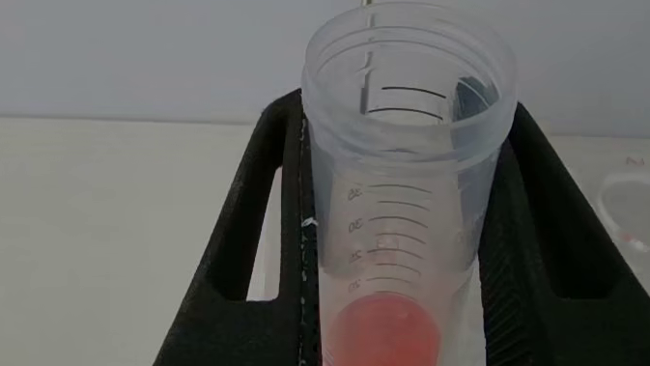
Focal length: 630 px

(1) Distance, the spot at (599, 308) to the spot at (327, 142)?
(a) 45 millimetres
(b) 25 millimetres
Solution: (a) 45 millimetres
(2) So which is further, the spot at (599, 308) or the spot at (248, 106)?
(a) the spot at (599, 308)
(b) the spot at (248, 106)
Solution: (b) the spot at (248, 106)
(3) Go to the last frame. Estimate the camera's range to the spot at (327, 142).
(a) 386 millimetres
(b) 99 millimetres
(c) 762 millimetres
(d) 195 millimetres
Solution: (b) 99 millimetres
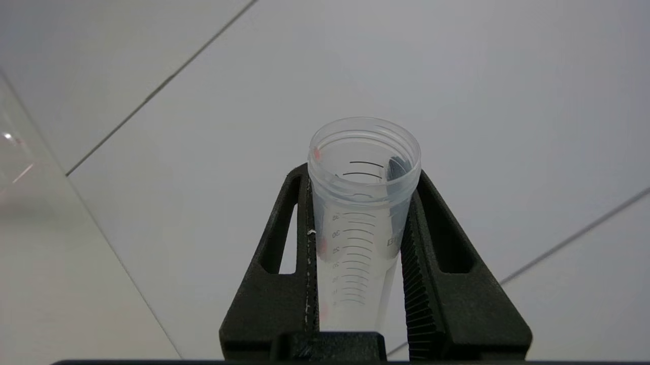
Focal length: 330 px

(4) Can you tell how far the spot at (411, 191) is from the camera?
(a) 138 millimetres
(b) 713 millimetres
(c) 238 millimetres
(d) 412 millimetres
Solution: (a) 138 millimetres
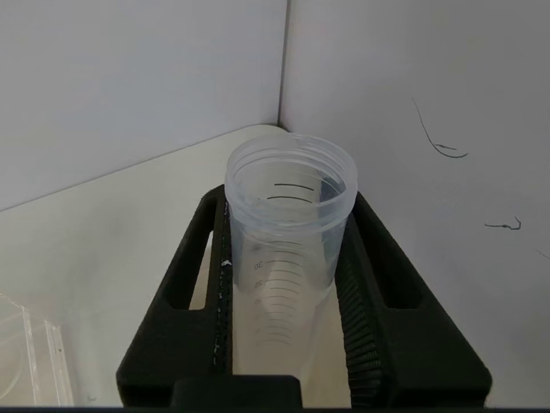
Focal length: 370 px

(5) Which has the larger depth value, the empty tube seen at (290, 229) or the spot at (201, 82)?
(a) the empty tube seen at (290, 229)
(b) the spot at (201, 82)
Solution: (b) the spot at (201, 82)
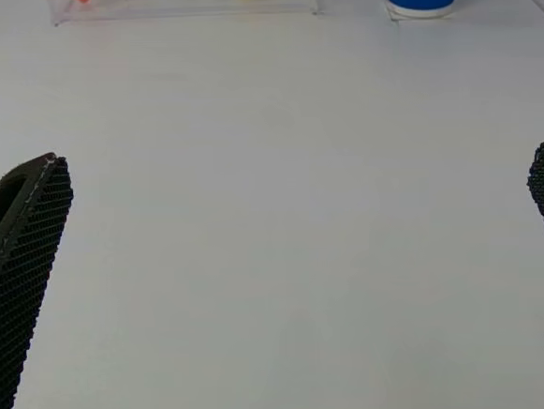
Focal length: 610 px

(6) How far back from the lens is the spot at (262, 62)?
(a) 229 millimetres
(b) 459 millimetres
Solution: (b) 459 millimetres
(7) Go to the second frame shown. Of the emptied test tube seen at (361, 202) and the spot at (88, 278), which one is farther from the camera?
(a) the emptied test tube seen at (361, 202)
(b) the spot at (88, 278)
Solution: (b) the spot at (88, 278)
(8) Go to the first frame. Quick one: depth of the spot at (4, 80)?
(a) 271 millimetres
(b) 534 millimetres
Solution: (a) 271 millimetres
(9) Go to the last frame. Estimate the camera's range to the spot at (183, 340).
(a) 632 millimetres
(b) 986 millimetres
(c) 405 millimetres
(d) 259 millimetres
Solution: (d) 259 millimetres
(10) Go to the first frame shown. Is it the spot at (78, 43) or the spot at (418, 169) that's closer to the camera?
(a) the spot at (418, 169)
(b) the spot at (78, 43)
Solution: (a) the spot at (418, 169)
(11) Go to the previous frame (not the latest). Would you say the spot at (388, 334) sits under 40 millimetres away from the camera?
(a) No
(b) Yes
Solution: (a) No
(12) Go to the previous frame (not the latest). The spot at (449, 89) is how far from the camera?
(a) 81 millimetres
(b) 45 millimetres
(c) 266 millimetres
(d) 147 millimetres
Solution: (d) 147 millimetres
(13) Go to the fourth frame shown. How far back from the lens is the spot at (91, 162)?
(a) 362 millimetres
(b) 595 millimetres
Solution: (a) 362 millimetres
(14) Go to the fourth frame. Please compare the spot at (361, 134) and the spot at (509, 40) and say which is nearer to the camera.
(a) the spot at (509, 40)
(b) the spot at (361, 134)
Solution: (b) the spot at (361, 134)
